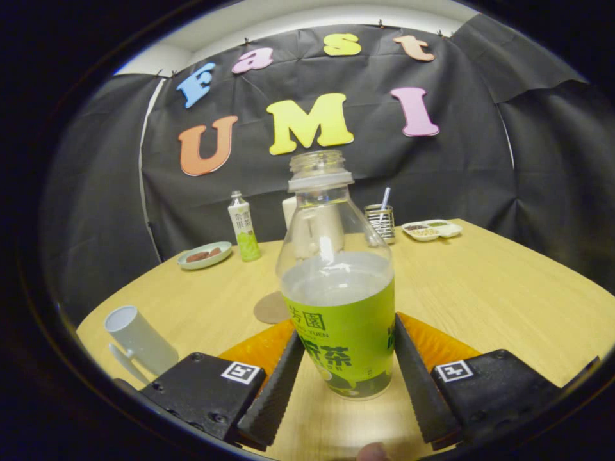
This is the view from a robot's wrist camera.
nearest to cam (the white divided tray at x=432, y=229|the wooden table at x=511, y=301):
the wooden table
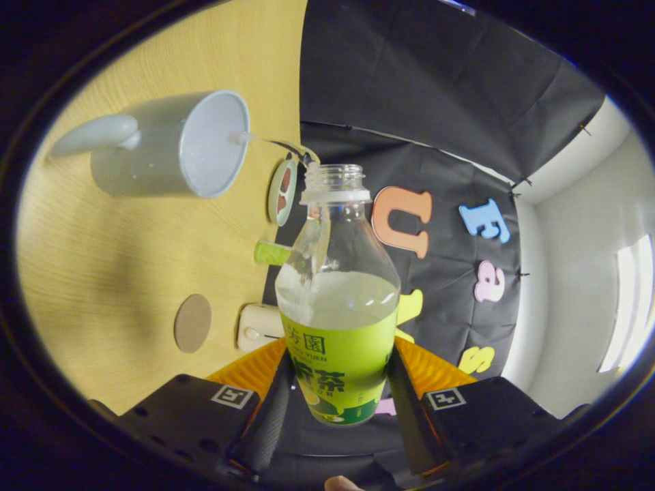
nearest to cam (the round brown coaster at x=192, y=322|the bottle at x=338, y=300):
the bottle
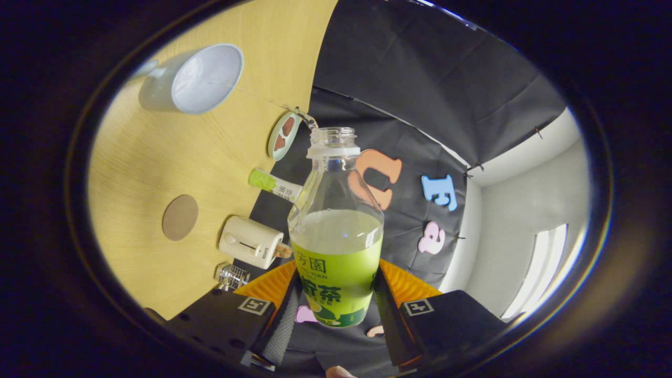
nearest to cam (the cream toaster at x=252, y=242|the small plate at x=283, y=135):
the cream toaster
